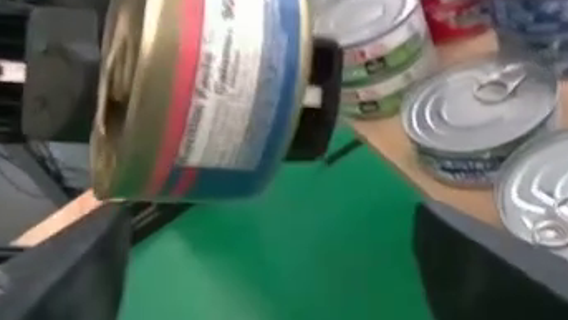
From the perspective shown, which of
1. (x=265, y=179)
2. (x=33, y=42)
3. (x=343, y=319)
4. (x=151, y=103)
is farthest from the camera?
(x=343, y=319)

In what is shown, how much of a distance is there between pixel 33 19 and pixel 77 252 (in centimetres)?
17.2

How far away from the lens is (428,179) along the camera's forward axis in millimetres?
330

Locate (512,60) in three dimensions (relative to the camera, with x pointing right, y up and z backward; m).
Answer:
(0.133, 0.059, -0.329)

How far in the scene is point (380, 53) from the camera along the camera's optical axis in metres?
0.357

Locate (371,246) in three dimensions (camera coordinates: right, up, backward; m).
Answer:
(0.079, -0.078, -0.509)

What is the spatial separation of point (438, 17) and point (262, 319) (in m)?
0.298

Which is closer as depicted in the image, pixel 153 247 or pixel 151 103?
pixel 151 103

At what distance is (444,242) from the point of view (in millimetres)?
97

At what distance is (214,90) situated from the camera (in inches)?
5.07

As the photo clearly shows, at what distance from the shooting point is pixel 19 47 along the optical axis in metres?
0.238

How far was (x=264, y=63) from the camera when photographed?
132 millimetres

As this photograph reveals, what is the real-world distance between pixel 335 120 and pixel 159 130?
0.521ft

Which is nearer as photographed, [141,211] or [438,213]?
[438,213]

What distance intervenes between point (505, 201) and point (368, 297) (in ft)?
0.767

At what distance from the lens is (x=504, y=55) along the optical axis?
33.5cm

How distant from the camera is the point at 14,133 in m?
0.230

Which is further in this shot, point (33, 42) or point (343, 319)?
point (343, 319)

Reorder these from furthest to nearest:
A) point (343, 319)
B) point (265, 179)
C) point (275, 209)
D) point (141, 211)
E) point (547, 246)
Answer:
point (141, 211)
point (275, 209)
point (343, 319)
point (547, 246)
point (265, 179)

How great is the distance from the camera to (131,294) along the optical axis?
59.8 cm

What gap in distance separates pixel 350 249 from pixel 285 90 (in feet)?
1.303

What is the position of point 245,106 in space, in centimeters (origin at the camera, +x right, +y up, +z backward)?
(-1.0, 1.3, -13.4)

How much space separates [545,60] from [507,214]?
0.444 feet
